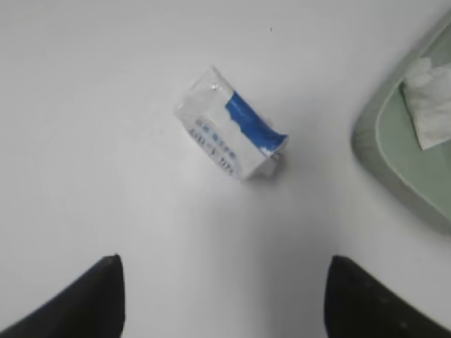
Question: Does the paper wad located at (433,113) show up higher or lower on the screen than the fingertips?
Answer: In the photo, the paper wad located at (433,113) appears higher than the fingertips.

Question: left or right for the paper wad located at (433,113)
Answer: Relative to the end effector, the paper wad located at (433,113) falls on the right.

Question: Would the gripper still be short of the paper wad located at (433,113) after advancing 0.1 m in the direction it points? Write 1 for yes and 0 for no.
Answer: 1

